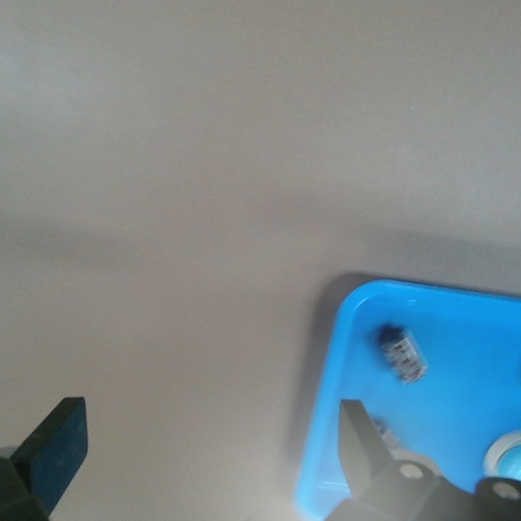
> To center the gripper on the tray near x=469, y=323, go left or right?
right
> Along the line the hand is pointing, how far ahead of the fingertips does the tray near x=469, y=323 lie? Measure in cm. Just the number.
24.9
